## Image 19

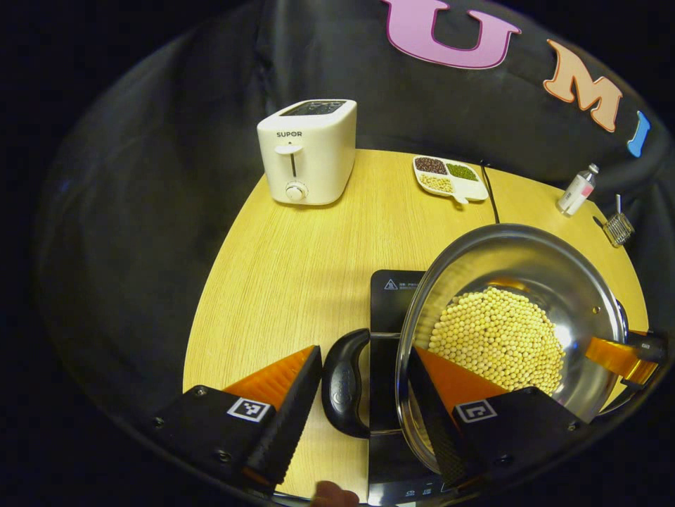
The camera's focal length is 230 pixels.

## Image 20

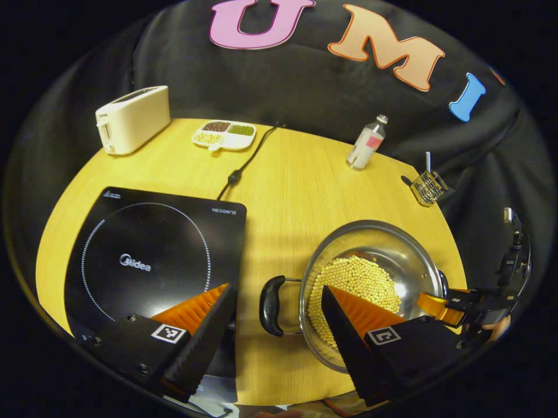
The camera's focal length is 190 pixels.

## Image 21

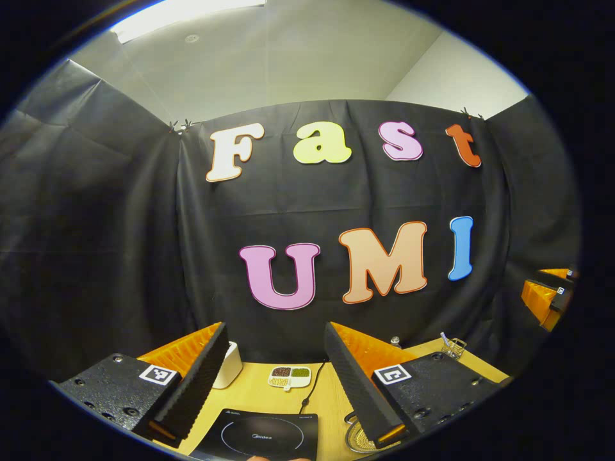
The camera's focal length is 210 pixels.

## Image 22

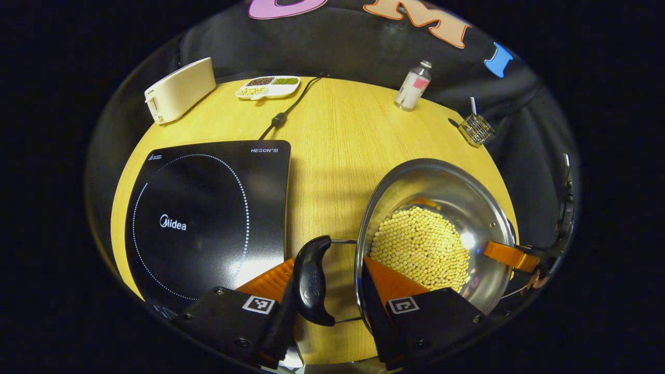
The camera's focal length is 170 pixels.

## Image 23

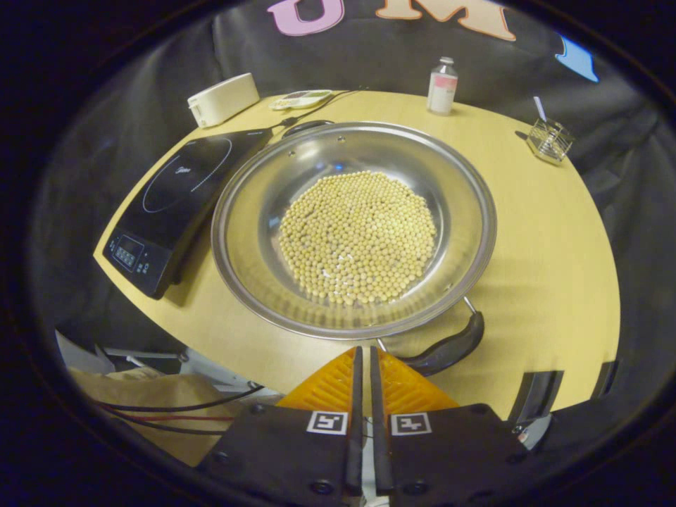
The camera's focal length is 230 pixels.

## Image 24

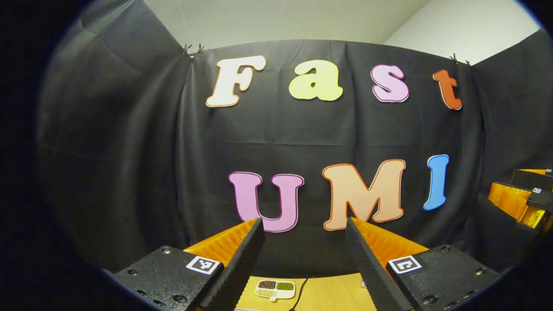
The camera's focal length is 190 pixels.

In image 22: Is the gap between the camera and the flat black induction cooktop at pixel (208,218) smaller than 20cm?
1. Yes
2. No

1. Yes

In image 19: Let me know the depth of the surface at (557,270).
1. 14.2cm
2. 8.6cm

1. 14.2cm

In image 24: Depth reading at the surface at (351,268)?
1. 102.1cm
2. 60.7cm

2. 60.7cm

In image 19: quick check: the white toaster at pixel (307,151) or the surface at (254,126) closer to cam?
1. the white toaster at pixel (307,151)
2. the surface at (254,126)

1. the white toaster at pixel (307,151)

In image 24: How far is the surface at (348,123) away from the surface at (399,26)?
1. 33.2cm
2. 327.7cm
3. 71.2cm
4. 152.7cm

4. 152.7cm

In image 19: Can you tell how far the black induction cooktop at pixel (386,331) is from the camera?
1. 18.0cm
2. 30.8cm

1. 18.0cm

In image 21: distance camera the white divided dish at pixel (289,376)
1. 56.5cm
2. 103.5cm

1. 56.5cm

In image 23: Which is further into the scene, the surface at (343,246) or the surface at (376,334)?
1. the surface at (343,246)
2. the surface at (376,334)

1. the surface at (343,246)

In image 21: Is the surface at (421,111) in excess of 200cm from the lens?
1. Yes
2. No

2. No

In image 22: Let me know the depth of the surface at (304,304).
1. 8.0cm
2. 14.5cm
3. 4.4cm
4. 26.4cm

1. 8.0cm

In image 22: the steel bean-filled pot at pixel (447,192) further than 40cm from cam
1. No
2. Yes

1. No

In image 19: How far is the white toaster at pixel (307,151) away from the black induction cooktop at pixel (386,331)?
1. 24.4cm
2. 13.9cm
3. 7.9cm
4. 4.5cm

1. 24.4cm

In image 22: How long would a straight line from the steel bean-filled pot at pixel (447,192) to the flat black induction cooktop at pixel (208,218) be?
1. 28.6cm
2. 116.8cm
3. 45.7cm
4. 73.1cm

1. 28.6cm

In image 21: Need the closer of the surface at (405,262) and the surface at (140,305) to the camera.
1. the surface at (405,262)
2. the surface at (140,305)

2. the surface at (140,305)

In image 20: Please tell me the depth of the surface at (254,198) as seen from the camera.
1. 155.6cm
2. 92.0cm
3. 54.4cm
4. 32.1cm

4. 32.1cm

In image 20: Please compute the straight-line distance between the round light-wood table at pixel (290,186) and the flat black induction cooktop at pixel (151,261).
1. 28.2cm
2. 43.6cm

1. 28.2cm

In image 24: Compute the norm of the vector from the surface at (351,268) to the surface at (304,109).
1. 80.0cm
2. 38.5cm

1. 80.0cm

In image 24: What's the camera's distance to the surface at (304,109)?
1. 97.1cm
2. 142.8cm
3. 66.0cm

3. 66.0cm

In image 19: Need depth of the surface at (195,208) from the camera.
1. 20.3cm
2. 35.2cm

2. 35.2cm

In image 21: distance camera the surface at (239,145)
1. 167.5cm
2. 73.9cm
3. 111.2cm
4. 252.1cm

2. 73.9cm

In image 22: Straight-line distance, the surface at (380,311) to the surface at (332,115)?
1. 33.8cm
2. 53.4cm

1. 33.8cm

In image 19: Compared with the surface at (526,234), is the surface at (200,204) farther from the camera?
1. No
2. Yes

2. Yes

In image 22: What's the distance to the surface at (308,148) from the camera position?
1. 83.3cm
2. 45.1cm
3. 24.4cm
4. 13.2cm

3. 24.4cm

